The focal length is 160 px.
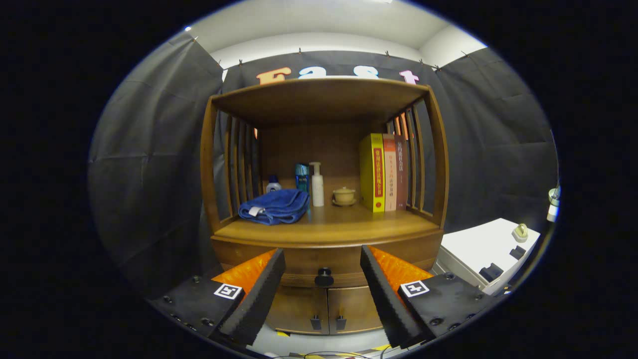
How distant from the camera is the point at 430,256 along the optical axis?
0.958 ft

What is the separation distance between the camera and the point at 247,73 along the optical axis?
3.019 feet

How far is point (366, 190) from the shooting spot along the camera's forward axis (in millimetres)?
571

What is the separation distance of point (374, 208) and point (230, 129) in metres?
0.535

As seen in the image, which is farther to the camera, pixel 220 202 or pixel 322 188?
pixel 220 202

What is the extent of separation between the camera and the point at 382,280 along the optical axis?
80mm

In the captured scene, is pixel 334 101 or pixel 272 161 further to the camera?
pixel 272 161

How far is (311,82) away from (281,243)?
424 mm

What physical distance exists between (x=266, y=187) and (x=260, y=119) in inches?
13.04

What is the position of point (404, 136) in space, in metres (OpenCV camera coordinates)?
(0.282, -0.194, 0.489)

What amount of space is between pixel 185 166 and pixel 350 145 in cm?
91.9

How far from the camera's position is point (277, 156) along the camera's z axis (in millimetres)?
679

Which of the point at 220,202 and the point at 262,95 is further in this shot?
the point at 220,202

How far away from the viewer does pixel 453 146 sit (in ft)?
2.786

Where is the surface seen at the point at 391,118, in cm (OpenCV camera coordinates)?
(27.8, -31.5, 57.4)

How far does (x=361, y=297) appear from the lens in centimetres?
26.1

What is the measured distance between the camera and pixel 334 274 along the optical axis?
0.299 meters

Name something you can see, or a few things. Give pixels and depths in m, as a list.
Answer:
- folded blue towel (274, 206): 0.427 m
- drawer (323, 265): 0.299 m
- white pump bottle (316, 185): 0.621 m
- worktop (329, 231): 0.362 m
- small lidded cup (344, 195): 0.580 m
